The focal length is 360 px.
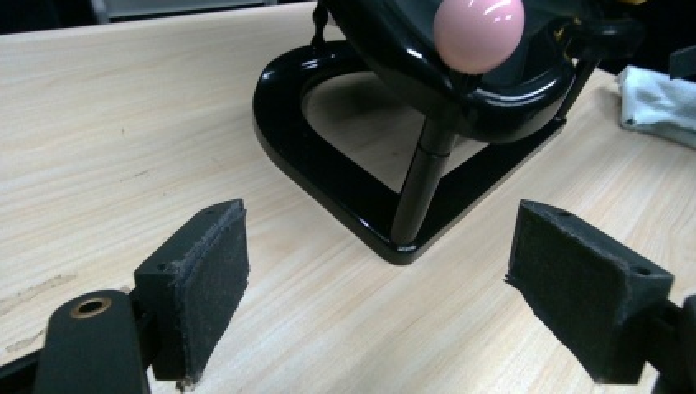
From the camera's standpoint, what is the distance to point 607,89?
0.448 metres

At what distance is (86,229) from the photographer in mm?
197

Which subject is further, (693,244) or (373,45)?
(693,244)

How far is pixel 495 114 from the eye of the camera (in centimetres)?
14.7

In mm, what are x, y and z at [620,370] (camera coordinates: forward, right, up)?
(67, 52, -33)

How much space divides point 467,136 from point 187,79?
275mm

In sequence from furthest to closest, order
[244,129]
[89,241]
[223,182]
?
[244,129] > [223,182] > [89,241]

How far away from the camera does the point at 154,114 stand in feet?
0.920

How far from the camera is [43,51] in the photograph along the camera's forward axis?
32.5 centimetres

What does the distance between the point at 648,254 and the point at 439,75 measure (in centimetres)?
22.3

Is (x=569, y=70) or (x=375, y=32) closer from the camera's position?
(x=375, y=32)

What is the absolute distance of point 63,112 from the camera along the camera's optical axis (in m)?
0.267

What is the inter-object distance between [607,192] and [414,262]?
197mm

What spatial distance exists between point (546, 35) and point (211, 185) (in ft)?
0.719

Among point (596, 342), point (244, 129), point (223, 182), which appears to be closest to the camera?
point (596, 342)

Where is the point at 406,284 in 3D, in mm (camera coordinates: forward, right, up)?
(202, 33, -49)

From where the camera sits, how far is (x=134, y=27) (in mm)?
388

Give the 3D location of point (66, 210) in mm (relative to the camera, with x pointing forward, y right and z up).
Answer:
(205, -162, -8)

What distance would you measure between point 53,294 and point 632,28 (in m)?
0.377

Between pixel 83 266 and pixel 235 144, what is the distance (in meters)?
0.126

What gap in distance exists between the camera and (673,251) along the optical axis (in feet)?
0.830

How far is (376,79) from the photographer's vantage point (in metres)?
0.378
